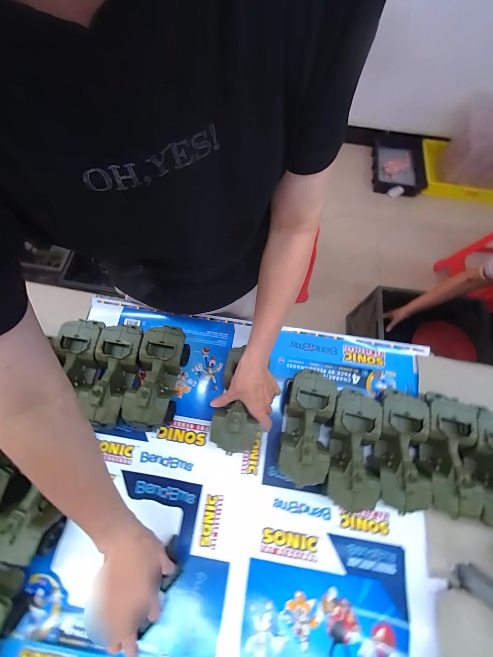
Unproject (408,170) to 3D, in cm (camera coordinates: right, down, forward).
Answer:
(102.9, -100.0, 155.5)

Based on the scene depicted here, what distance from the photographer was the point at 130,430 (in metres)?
0.468

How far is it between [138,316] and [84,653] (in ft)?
1.768

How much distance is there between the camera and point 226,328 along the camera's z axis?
539 millimetres

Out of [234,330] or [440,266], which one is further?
[440,266]

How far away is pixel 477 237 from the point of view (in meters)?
1.249

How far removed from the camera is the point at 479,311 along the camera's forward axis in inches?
38.15

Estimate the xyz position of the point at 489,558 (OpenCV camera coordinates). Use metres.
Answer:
(0.408, 0.387, 0.412)

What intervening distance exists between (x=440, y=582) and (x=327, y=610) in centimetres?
19.1

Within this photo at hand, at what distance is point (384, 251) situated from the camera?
1.378m

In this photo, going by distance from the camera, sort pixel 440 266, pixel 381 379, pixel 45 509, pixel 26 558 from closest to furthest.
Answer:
pixel 26 558 < pixel 45 509 < pixel 381 379 < pixel 440 266

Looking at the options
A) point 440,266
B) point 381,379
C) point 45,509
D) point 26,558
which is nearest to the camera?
point 26,558

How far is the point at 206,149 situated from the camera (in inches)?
6.86

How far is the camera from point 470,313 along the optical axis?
1.002 meters

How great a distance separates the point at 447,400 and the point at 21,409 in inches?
23.36

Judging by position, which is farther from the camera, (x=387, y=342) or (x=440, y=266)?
(x=440, y=266)

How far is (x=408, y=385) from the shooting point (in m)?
0.499

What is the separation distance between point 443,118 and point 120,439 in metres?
2.174

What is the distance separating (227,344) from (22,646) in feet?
1.828

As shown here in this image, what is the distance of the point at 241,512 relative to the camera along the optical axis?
1.399 feet

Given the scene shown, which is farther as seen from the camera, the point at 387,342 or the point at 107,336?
the point at 387,342

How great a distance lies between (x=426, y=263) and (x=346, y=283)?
0.492m

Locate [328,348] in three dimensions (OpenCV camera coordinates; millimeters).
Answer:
(175, 44, 523)
